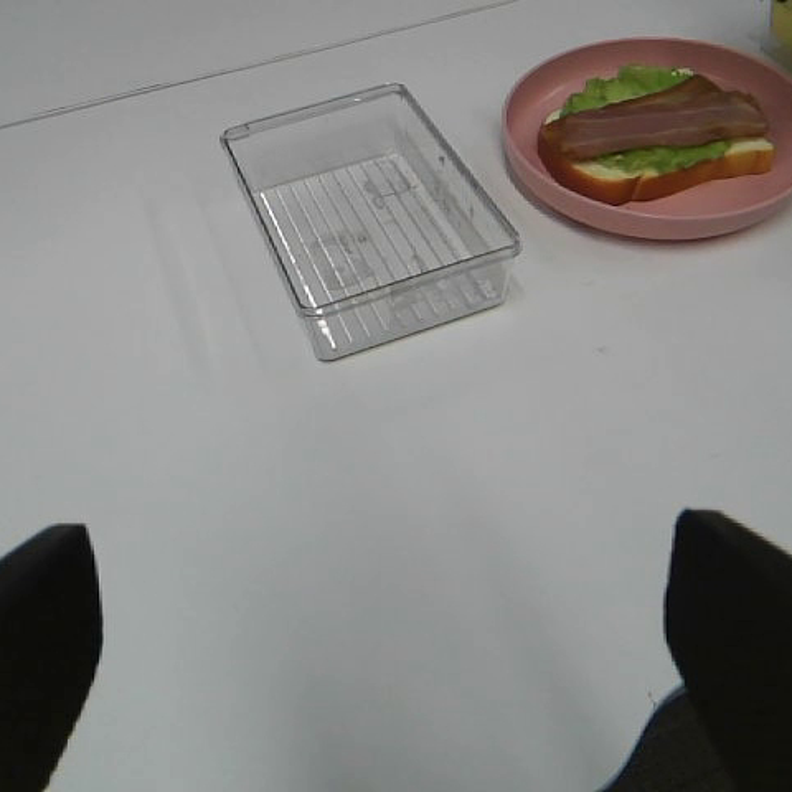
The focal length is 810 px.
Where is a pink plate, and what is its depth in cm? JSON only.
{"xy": [731, 205], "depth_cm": 53.1}
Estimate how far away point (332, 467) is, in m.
0.42
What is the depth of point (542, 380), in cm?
45.4
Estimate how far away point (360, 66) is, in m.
0.68
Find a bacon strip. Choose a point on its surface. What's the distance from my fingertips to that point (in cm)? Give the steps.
Where the fingertips would meet: pixel (377, 574), depth: about 12.1 cm
Bacon strip: pixel (698, 114), depth: about 54.7 cm
Forward = object depth - fingertip depth = 54.7 - 12.1 = 42.6 cm
Right of the fingertips: about 21.4 cm
Down from the fingertips: about -19.5 cm
Total distance = sqrt(forward^2 + right^2 + down^2) = sqrt(42.6^2 + 21.4^2 + (-19.5)^2) = 51.5 cm
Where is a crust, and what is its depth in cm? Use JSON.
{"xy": [746, 157], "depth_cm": 53.8}
